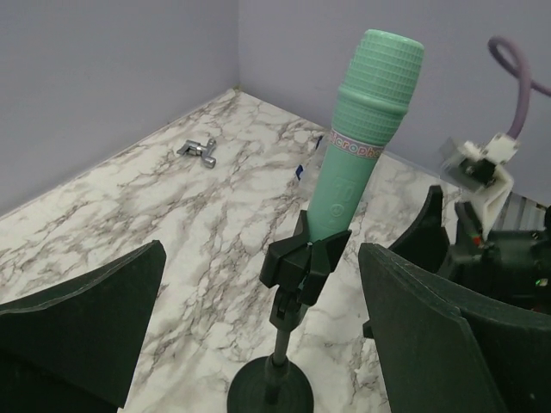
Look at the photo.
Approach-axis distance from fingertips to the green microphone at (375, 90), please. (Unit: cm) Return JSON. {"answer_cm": 9.4}
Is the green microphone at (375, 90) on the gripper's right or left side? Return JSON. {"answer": "right"}
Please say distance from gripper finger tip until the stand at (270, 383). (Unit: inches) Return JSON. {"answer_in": 9.7}
